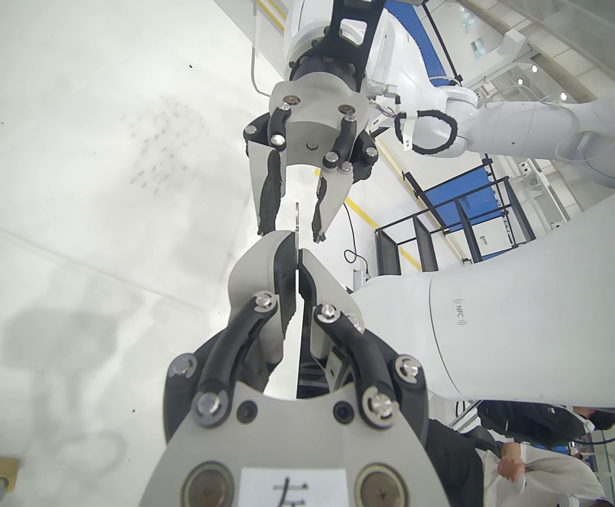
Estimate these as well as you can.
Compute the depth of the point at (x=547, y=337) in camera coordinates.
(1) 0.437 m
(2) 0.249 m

2

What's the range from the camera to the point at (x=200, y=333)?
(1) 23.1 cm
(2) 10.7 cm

1

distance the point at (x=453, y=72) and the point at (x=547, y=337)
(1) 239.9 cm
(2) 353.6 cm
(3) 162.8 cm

2

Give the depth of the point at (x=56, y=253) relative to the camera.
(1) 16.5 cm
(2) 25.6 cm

1

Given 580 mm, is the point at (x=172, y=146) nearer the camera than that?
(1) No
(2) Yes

2

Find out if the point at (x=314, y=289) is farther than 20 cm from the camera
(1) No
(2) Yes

1

